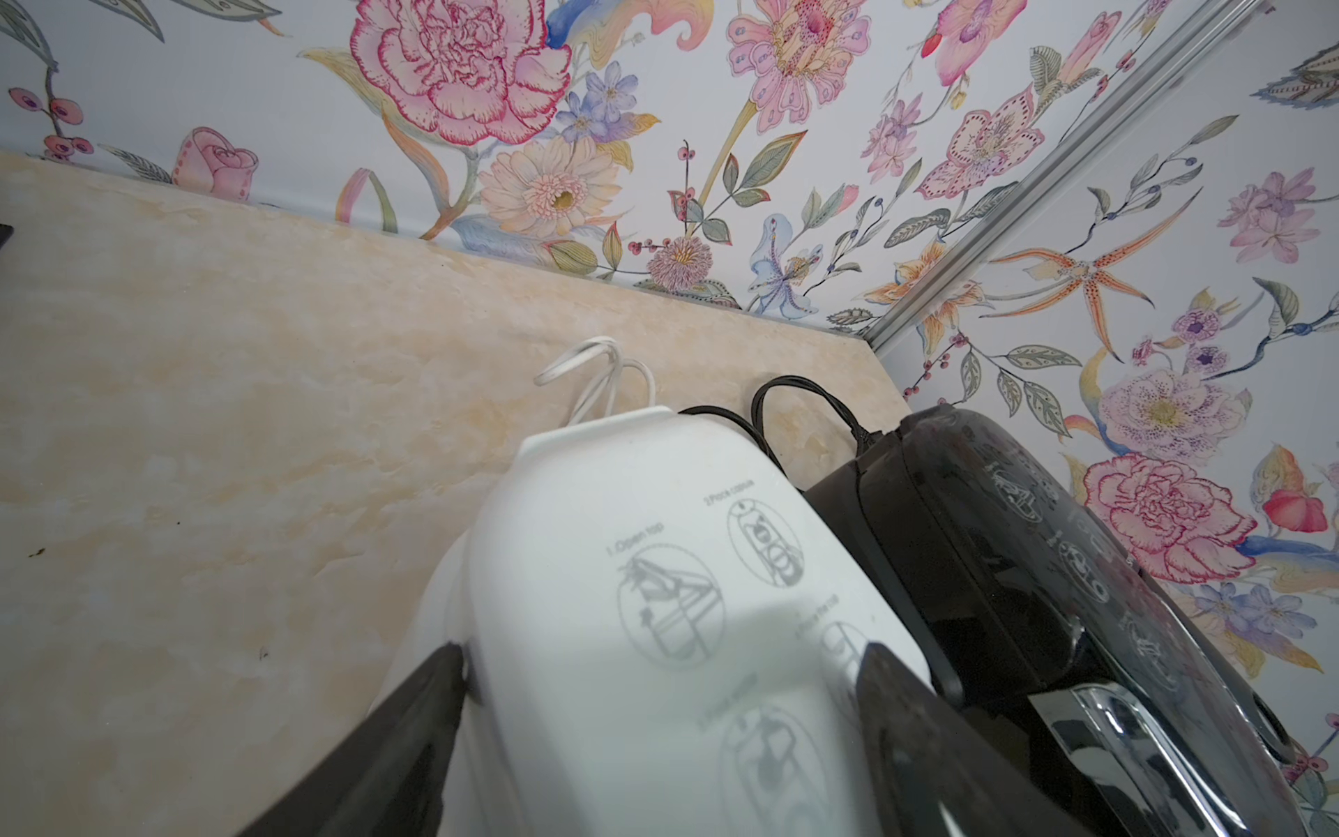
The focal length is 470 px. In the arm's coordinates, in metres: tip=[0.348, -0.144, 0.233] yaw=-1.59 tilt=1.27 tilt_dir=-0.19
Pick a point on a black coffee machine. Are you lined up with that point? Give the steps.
Black coffee machine: at (1090, 681)
Spot straight below the gripper: (663, 673)
Error right in the image ≈ 0.163 m
Error up in the image ≈ 0.016 m
Image right, in the arm's axes = (cos(yaw), sin(yaw)) = (cos(-1.59), sin(-1.59)) = (-0.019, -1.000)
Image up, in the arm's axes = (-sin(yaw), cos(yaw)) = (1.000, -0.019)
Move = error right * image right + error up * image up = 0.163 * (-0.019, -1.000) + 0.016 * (1.000, -0.019) = (0.013, -0.163) m
Target = tip + move = (0.348, -0.144) + (0.013, -0.163) = (0.361, -0.307) m
Length of the move = sqrt(0.013^2 + (-0.163)^2) = 0.164 m
Lined up (within 0.02 m)? 0.164 >= 0.02, so no
